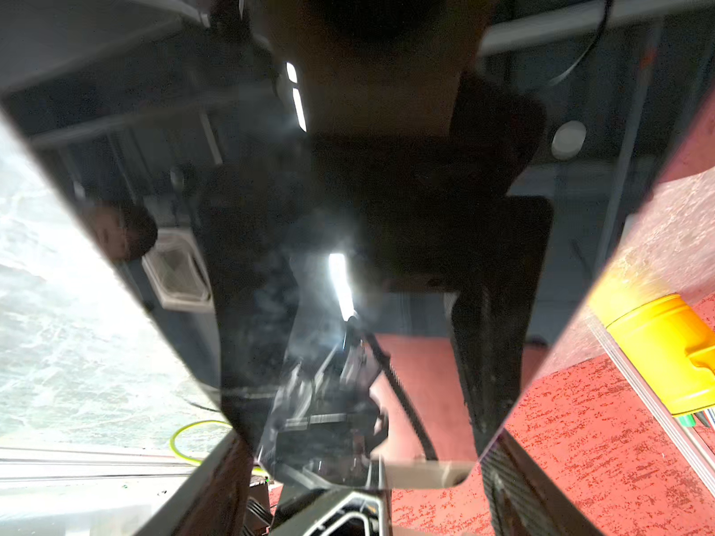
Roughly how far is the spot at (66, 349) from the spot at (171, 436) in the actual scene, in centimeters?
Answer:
roughly 14.6 cm
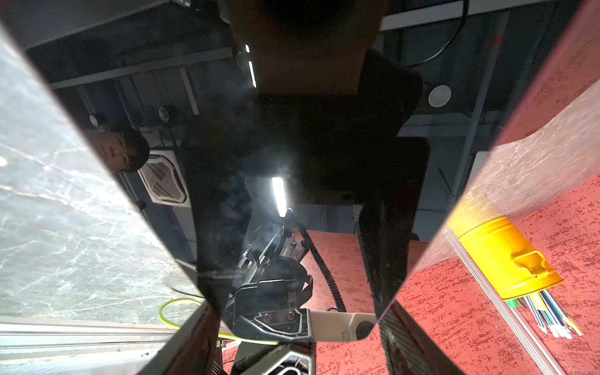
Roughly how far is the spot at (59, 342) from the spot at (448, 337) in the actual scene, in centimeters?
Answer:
roughly 86.0 cm
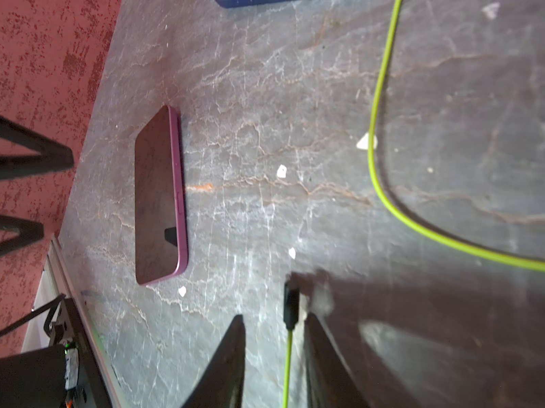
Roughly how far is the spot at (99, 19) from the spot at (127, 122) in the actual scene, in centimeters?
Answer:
roughly 30.5 cm
